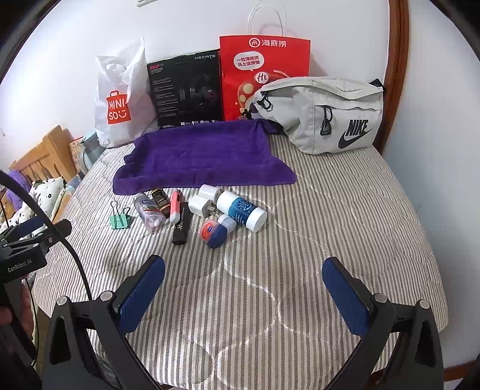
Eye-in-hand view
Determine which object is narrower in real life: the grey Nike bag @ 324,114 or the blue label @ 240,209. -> The blue label
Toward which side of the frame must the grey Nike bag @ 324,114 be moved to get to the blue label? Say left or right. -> Left
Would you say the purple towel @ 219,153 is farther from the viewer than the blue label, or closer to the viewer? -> Farther
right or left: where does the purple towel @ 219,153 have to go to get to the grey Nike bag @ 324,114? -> Right
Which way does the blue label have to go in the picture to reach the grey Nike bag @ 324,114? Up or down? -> Up
